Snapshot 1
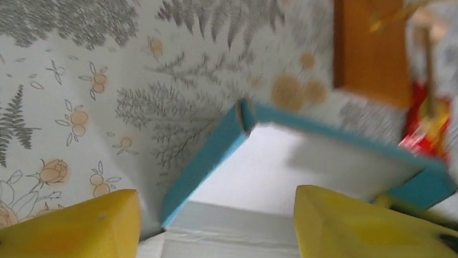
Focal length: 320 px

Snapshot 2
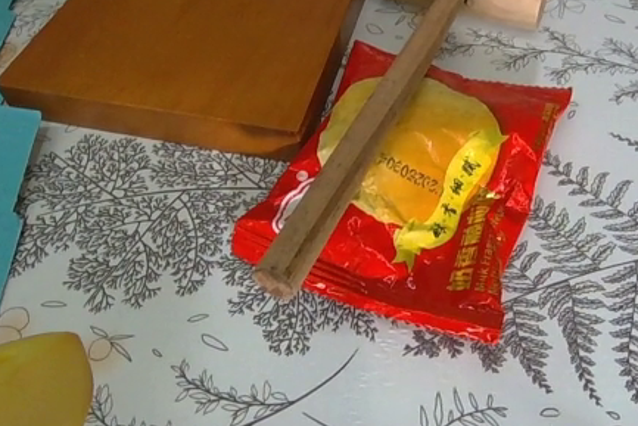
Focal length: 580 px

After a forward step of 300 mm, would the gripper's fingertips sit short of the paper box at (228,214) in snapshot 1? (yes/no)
No.
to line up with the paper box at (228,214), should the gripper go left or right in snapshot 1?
Right.
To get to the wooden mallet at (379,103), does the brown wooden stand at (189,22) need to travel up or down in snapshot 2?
Down.
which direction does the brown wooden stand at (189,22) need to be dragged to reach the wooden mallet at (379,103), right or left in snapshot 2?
Right.
